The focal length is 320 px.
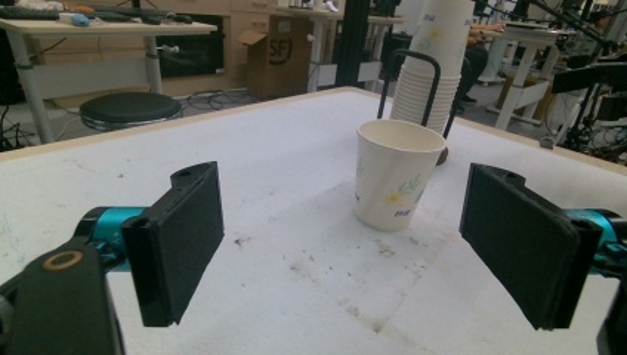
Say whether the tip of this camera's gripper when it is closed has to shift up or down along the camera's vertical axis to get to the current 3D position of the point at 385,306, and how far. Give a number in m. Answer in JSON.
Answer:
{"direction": "down", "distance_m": 0.078}

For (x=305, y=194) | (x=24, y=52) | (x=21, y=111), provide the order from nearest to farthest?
(x=305, y=194) < (x=24, y=52) < (x=21, y=111)

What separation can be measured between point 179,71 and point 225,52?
430 millimetres

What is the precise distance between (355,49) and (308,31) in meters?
1.300

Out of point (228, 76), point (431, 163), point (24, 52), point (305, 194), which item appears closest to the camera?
point (431, 163)

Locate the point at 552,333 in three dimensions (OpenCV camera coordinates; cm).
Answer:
(15.5, 10.1, 20.6)

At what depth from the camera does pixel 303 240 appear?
0.857 ft

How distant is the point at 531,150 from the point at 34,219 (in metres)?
0.631

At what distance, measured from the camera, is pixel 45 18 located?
1.161 meters

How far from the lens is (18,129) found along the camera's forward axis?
5.453ft

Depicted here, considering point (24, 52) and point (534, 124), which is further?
point (534, 124)

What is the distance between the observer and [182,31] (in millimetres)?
1448

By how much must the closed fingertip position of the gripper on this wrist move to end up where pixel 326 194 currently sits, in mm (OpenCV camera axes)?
(3, 10, 214)

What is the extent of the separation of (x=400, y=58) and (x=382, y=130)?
0.139m

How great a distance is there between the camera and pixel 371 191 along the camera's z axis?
26.6 centimetres

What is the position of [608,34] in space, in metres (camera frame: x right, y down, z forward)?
(1.372, -0.665, 1.489)

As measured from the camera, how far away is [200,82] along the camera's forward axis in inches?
106.88

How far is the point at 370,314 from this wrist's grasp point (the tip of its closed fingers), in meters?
0.124

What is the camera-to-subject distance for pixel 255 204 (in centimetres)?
29.7

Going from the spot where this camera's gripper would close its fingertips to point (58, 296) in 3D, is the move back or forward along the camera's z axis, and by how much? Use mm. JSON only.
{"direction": "back", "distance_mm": 61}

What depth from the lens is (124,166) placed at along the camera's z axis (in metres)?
0.335

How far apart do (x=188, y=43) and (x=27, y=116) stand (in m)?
1.193

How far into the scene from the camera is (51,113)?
201.3 cm

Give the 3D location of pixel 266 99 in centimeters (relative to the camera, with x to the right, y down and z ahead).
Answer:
(-40.0, -66.5, 274.6)

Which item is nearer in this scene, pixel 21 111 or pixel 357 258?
pixel 357 258

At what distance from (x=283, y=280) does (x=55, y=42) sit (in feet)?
7.358

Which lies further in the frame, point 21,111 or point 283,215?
point 21,111
